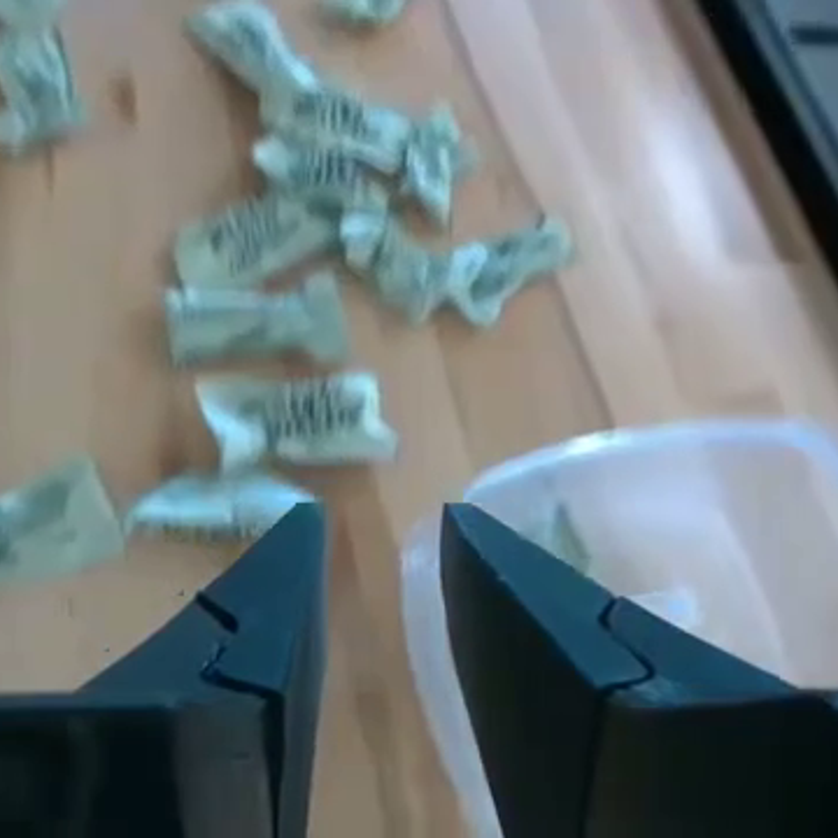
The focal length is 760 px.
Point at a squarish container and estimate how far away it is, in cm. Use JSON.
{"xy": [739, 527], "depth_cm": 25.4}
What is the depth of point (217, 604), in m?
0.074
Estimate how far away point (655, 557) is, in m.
0.242
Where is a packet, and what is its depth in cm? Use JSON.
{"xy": [226, 322], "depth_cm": 23.1}
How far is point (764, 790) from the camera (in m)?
0.043
